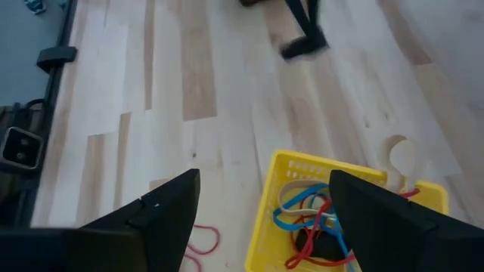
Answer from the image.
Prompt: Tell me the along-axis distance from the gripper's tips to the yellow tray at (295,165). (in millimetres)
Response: Something like 125 millimetres.

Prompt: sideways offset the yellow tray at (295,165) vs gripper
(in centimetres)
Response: Approximately 4.3 centimetres right.

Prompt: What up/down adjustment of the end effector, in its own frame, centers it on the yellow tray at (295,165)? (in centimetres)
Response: It's 5.8 centimetres down in the gripper's frame.

